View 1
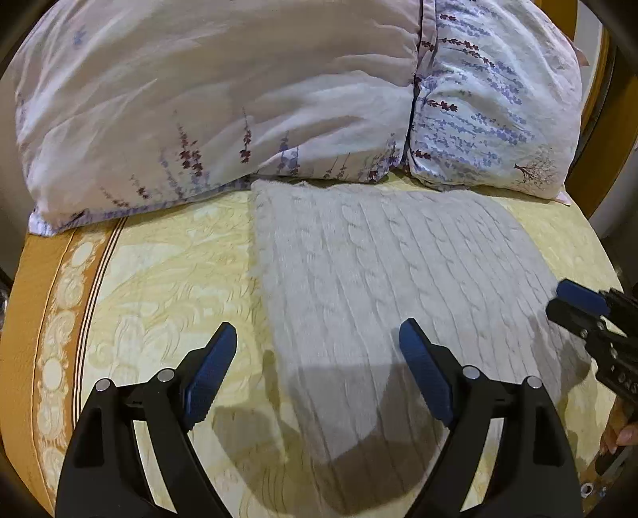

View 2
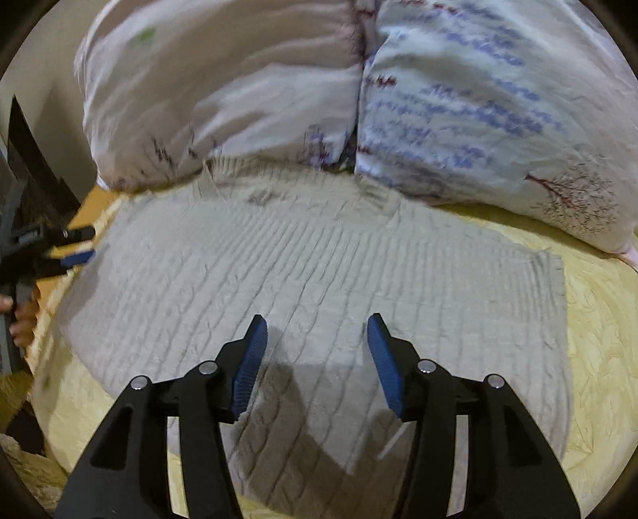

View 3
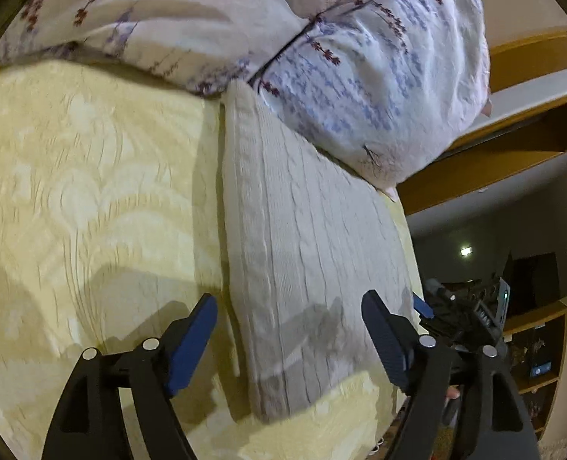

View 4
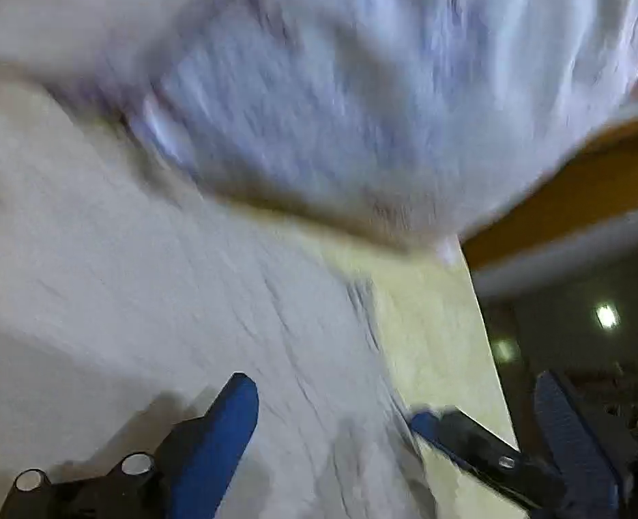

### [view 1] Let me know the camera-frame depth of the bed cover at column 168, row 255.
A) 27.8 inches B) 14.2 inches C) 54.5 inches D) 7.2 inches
D

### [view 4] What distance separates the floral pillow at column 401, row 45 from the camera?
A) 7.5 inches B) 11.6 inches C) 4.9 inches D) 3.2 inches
A

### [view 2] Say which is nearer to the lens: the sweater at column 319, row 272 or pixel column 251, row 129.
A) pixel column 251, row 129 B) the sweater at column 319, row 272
B

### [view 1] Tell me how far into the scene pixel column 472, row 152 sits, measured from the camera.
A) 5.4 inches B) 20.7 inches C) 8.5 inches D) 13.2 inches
C

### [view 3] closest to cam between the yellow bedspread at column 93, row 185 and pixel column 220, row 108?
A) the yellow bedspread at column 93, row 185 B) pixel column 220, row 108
A

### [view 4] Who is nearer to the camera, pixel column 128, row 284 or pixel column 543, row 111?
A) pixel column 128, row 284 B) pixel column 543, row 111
A

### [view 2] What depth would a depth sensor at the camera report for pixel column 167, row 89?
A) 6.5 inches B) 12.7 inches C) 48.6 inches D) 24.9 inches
A

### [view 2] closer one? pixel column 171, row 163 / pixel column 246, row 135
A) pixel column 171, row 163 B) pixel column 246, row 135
B

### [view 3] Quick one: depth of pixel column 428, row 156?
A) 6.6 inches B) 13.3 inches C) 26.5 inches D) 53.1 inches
B

